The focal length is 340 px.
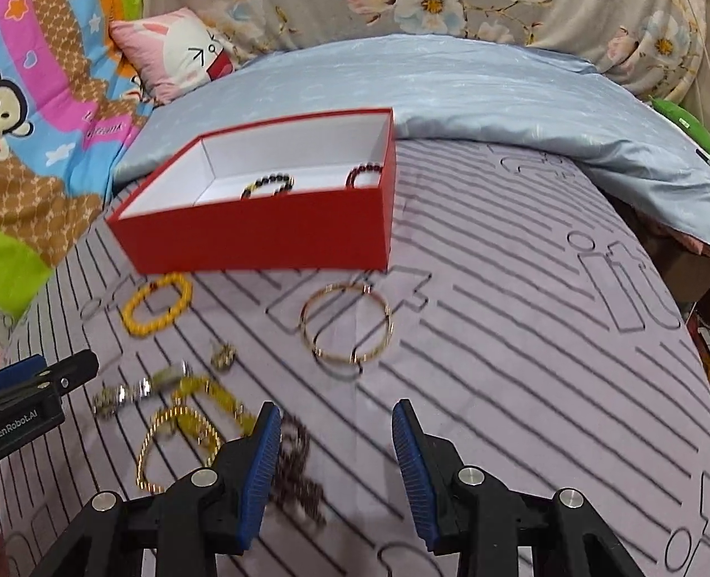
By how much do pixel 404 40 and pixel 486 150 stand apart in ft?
2.58

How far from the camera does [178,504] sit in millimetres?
58

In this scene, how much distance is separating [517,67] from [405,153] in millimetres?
651

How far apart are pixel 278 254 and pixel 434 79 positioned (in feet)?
1.65

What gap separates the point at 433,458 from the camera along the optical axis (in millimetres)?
83

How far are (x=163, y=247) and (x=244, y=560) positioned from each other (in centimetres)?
23.2

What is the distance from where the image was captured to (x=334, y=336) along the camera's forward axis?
0.680 ft

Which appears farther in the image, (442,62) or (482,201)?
(442,62)

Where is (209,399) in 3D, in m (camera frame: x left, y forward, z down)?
(0.087, 0.184, 0.065)

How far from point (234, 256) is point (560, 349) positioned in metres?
0.23

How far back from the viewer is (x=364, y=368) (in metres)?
0.19

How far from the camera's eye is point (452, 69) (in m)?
0.62

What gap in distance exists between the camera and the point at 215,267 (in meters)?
0.26

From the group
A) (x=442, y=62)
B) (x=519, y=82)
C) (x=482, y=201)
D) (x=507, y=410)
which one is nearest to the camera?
(x=507, y=410)

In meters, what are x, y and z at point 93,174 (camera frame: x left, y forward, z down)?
(0.426, 0.432, -0.206)

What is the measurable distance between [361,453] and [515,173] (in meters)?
0.32

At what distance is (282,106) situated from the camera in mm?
479

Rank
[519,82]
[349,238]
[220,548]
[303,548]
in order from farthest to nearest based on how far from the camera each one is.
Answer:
[519,82] → [349,238] → [303,548] → [220,548]

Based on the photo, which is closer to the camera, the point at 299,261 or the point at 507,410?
the point at 507,410

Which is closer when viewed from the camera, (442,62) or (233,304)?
(233,304)

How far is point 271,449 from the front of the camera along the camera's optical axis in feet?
0.32

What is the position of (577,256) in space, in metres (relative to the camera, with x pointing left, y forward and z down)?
(-0.175, 0.231, -0.030)

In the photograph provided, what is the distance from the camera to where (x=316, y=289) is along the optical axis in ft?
0.77
